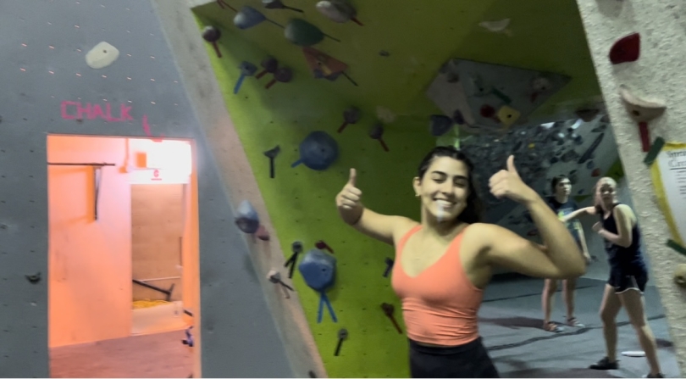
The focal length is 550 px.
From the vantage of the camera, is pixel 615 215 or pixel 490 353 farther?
pixel 490 353

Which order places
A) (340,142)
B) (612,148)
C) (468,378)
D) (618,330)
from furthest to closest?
(612,148), (618,330), (340,142), (468,378)

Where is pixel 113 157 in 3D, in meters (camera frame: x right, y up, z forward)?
(-1.90, 0.27, 4.53)

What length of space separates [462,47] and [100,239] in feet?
11.8

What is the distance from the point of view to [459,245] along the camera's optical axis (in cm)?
142

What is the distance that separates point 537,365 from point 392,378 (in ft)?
3.56

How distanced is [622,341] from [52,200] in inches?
170

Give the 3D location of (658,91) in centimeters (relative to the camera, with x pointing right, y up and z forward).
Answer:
(61, 19, 105)

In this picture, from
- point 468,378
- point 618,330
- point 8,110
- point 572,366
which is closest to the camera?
point 468,378

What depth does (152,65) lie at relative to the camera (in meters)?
2.41

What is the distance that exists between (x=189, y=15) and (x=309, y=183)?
0.89 m

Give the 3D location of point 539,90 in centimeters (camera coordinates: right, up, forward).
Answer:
(82, 41, 228)

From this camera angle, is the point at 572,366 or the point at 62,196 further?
the point at 62,196

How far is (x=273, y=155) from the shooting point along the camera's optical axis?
8.08 feet

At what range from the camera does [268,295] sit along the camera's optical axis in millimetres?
2566

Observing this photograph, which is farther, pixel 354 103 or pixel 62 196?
pixel 62 196

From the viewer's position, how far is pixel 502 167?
5.08m

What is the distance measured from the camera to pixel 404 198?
272 cm

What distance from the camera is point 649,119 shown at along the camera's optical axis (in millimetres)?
1067

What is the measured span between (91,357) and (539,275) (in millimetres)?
3463

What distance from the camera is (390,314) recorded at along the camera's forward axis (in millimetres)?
2664

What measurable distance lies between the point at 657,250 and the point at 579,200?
18.7 feet

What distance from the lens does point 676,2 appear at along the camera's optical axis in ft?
3.31
